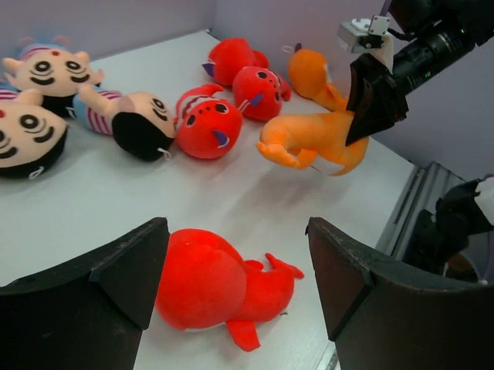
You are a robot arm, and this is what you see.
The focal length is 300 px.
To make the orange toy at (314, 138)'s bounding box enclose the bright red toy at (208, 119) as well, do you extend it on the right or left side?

left

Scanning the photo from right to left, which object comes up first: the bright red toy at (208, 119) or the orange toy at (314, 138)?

the orange toy

